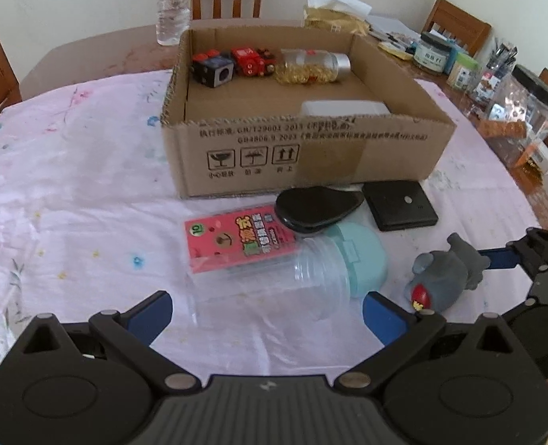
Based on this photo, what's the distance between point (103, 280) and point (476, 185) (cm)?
39.7 cm.

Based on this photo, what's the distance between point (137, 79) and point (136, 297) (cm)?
31.7 cm.

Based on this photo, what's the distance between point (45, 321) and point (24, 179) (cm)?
25.8 cm.

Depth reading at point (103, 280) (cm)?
18.8 cm.

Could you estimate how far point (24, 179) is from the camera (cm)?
22.9 cm.

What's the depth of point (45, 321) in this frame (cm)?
7.2 cm.

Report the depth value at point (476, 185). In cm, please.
29.9 cm.

